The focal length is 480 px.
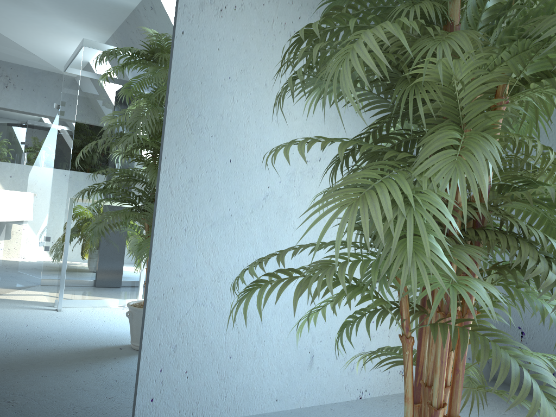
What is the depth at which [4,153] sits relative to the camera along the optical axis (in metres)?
1.58

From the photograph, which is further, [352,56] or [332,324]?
[332,324]

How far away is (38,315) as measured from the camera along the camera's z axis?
1650mm

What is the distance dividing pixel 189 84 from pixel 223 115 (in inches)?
7.1

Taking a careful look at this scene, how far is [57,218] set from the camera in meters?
1.67

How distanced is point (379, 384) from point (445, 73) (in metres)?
1.97

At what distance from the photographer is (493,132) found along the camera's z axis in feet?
3.41

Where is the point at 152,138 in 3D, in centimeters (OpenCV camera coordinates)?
(-48, -27, 184)

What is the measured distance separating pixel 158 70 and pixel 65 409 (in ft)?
4.21

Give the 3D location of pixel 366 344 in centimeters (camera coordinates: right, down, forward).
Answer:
(44, 69, 243)

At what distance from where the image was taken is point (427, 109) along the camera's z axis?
3.37ft

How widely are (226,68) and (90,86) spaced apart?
0.54m

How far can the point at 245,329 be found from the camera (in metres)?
2.06

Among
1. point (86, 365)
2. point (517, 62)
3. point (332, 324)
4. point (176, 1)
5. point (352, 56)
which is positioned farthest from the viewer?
point (332, 324)

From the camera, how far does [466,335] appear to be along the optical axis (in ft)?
3.15

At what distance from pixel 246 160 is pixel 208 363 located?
85 cm

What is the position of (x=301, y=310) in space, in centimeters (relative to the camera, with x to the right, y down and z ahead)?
(11, 47, 221)

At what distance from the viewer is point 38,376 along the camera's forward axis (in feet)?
5.44

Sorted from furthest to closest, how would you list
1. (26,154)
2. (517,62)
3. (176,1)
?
(176,1) > (26,154) > (517,62)

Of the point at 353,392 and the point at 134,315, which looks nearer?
the point at 134,315

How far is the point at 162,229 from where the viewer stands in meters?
1.85

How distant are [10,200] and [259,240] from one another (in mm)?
953

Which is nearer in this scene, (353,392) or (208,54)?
(208,54)
